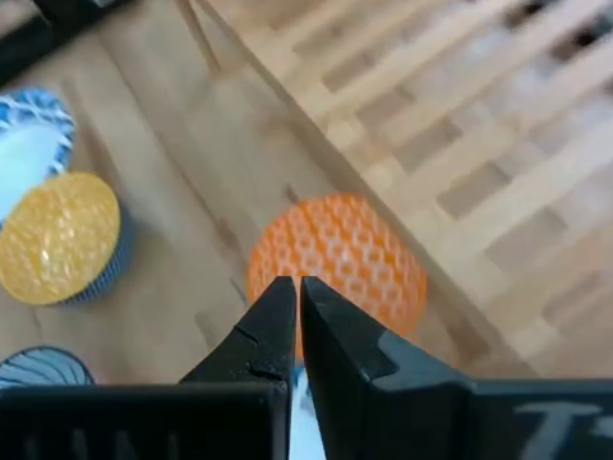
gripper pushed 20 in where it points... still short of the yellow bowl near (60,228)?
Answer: nope
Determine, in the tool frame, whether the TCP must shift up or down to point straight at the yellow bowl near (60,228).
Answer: down
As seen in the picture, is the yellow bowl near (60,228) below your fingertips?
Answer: nope
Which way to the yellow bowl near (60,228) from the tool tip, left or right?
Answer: left
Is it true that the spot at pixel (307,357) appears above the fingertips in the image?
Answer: nope
